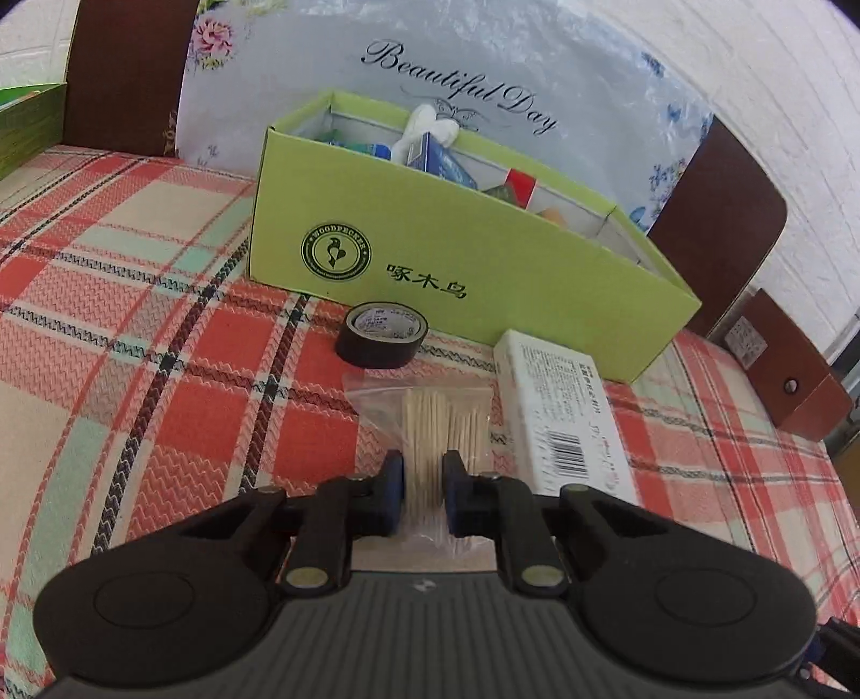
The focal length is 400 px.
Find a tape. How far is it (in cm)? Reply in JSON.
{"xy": [383, 334], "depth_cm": 19.1}
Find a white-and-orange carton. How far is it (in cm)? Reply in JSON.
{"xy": [562, 414], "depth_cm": 18.4}
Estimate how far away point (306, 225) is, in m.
0.181
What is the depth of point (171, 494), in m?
0.119
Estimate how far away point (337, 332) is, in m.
0.203
